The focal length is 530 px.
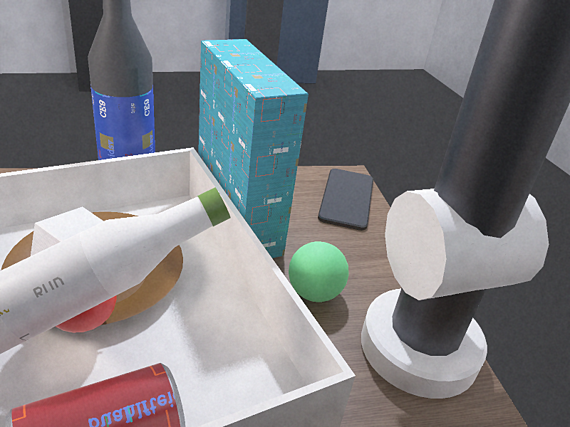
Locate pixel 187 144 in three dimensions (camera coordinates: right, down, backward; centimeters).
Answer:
(-51.6, -36.6, -277.6)

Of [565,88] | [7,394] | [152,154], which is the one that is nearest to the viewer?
[565,88]

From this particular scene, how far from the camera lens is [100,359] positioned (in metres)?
0.505

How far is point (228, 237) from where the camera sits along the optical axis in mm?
632

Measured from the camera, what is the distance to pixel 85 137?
2708 mm

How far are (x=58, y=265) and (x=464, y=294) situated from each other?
34.2 cm

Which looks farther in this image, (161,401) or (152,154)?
(152,154)

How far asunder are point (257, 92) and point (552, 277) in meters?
2.081

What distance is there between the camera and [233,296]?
594 mm

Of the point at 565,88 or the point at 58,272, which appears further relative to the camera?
the point at 58,272

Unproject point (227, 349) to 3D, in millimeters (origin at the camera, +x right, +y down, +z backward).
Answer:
(-58, 137, -533)

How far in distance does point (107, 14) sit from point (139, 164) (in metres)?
0.183

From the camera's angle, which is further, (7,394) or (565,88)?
(7,394)

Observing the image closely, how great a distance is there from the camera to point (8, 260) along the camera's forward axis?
0.571 m

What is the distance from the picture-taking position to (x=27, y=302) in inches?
15.83

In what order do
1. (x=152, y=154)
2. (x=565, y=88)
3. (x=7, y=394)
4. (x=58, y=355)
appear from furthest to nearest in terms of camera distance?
(x=152, y=154) → (x=58, y=355) → (x=7, y=394) → (x=565, y=88)

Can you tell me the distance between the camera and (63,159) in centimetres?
251.5

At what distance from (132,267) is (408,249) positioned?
9.32 inches

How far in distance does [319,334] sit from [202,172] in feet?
0.966

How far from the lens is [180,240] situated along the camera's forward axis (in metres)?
0.444

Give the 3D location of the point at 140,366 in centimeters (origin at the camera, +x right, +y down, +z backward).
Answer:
(-13.8, 14.6, -50.5)

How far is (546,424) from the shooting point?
1.618 metres

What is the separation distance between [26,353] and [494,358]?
1668 mm
